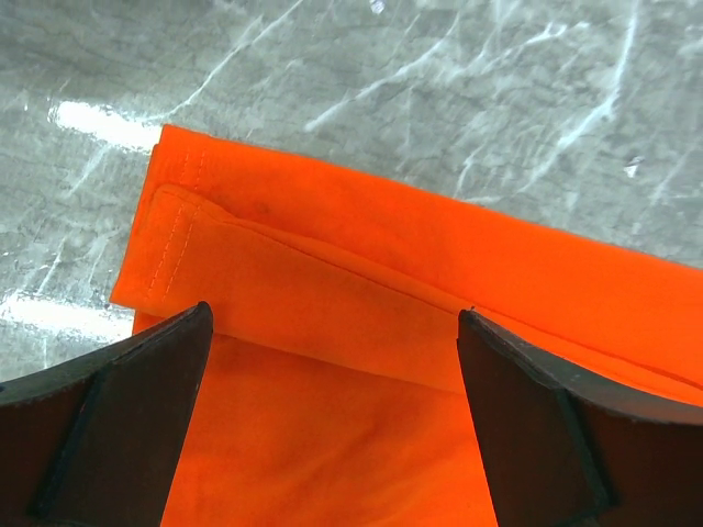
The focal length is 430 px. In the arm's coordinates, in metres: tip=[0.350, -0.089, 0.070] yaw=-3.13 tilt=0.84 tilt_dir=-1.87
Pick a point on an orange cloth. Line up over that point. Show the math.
Orange cloth: pixel (335, 273)
Going straight down, the gripper lands at: (304, 296)
Error right in the picture ≈ 0.014 m
Error up in the picture ≈ 0.010 m
Picture right, in the arm's axes = (cos(yaw), sin(yaw)) = (cos(-3.13), sin(-3.13)) = (-1.000, -0.012)
Picture up, in the arm's axes = (-sin(yaw), cos(yaw)) = (0.012, -1.000)
Move = error right × picture right + error up × picture up = 0.014 × (-1.000, -0.012) + 0.010 × (0.012, -1.000) = (-0.014, -0.010) m
Target = tip + move = (0.350, -0.089) + (-0.014, -0.010) = (0.336, -0.099) m
Length of the move = √((-0.014)² + (-0.010)²) = 0.017 m
Lined up to begin with (within 0.02 m)? 0.017 < 0.02, so yes
